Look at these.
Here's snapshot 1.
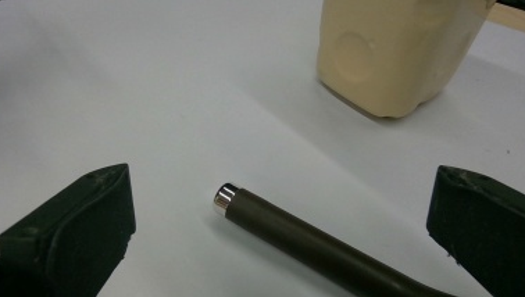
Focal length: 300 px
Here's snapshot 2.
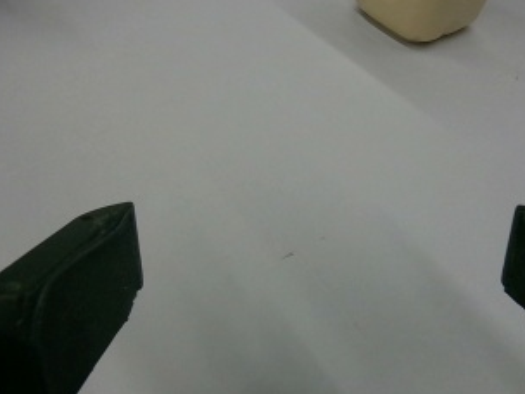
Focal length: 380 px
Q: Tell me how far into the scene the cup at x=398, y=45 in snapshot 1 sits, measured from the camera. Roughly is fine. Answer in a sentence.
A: The cup at x=398, y=45 in snapshot 1 has a depth from the camera of 17 cm.
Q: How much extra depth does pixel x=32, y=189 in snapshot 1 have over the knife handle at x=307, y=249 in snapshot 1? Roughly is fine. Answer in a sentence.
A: Depth-wise, pixel x=32, y=189 in snapshot 1 exceeds the knife handle at x=307, y=249 in snapshot 1 by 5 cm.
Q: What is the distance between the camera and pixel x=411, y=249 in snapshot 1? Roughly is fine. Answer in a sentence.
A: The estimated depth of pixel x=411, y=249 in snapshot 1 from the camera is 16 cm.
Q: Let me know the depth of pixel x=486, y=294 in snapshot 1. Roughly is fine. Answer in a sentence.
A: Pixel x=486, y=294 in snapshot 1 lies at roughly 14 cm from the camera.
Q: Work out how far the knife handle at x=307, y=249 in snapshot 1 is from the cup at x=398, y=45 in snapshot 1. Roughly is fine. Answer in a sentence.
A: The cup at x=398, y=45 in snapshot 1 lies at a distance from the knife handle at x=307, y=249 in snapshot 1 of about 12 cm.
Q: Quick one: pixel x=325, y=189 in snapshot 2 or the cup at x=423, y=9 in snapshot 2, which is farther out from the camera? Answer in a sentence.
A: For the cup at x=423, y=9 in snapshot 2 versus pixel x=325, y=189 in snapshot 2, the deeper object is the cup at x=423, y=9 in snapshot 2.
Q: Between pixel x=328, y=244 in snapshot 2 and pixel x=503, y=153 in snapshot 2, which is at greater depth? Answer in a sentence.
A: When pixel x=328, y=244 in snapshot 2 and pixel x=503, y=153 in snapshot 2 are compared by camera distance, the farther is pixel x=503, y=153 in snapshot 2.
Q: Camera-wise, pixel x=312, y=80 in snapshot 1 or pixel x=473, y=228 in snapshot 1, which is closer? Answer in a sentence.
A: Checking pixel x=312, y=80 in snapshot 1 against pixel x=473, y=228 in snapshot 1, the one with less depth is pixel x=473, y=228 in snapshot 1.
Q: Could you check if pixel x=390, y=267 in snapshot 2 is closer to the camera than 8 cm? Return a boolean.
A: false
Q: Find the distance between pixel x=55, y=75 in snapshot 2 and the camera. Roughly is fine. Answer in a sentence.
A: In camera coordinates, pixel x=55, y=75 in snapshot 2 has a depth of 25 cm.
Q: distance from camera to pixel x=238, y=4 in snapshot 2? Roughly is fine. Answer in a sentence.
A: Measured from the camera, pixel x=238, y=4 in snapshot 2 is 31 cm away.
